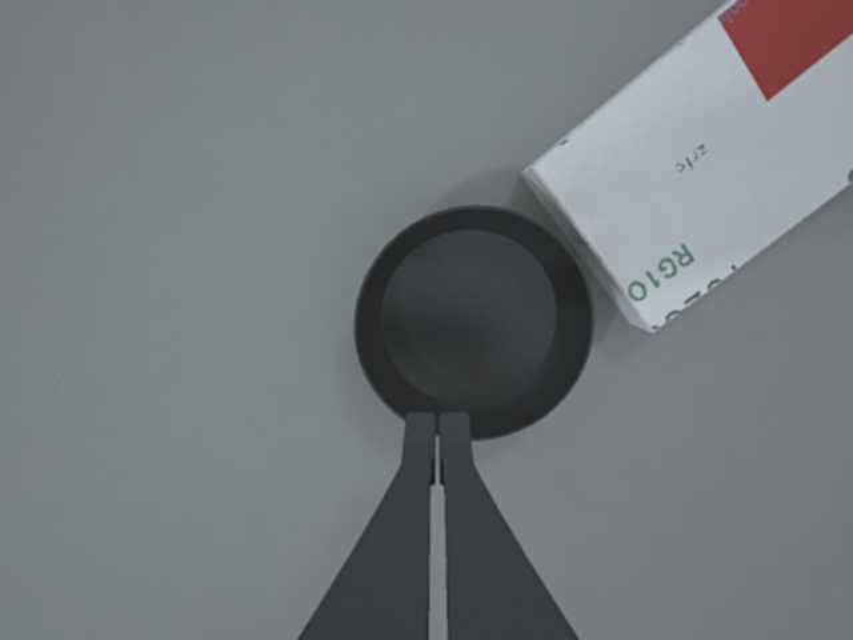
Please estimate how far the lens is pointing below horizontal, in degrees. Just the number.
78
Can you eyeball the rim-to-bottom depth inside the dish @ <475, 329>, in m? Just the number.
0.016
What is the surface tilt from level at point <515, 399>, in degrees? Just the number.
55
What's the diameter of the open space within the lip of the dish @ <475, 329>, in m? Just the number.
0.081
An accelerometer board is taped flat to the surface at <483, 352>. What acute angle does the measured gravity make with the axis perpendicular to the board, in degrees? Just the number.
0
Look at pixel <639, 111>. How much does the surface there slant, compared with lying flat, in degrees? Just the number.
0
